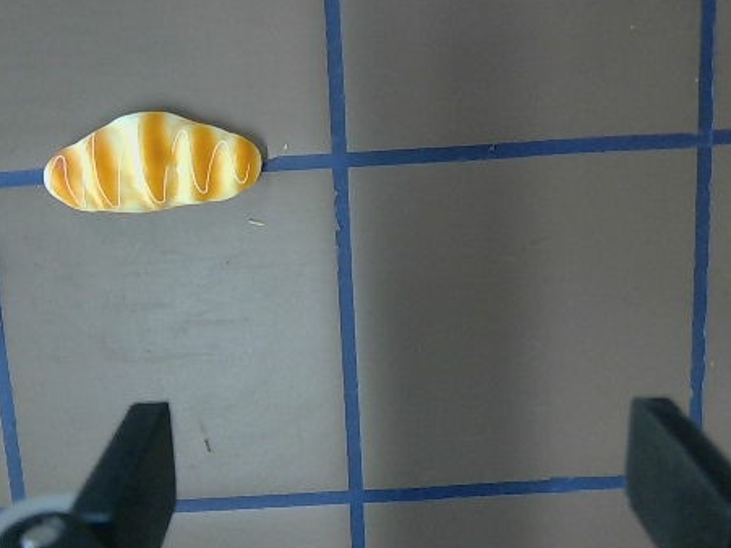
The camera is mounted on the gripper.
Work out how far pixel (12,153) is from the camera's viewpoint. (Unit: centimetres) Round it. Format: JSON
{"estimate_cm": 49}

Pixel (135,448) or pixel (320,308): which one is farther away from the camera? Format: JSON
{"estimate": "pixel (320,308)"}

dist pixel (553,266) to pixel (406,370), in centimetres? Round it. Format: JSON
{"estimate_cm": 12}

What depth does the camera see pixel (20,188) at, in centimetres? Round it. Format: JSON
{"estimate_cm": 50}

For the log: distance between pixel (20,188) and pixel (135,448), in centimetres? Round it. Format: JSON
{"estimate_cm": 43}

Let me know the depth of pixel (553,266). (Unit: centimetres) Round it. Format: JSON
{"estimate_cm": 52}

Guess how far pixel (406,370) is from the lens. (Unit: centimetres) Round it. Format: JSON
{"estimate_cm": 53}

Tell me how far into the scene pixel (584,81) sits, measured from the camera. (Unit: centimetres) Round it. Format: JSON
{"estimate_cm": 49}

